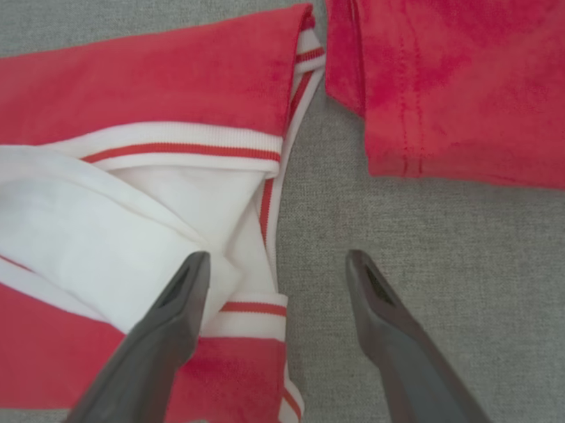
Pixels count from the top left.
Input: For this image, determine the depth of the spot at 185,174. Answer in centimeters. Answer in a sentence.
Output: The distance between the lens and the spot at 185,174 is 12.8 cm.
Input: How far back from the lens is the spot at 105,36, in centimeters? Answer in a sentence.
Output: From the lens, the spot at 105,36 is about 17.0 cm away.
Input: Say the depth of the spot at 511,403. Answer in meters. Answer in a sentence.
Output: In camera coordinates, the spot at 511,403 has a depth of 0.122 m.
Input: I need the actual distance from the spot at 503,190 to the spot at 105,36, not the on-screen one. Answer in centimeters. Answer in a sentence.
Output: Taking depth into account, the spot at 503,190 and the spot at 105,36 are 19.7 cm apart.
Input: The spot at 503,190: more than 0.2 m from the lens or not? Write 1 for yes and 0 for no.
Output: 0
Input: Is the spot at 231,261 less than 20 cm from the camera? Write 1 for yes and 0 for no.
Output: 1
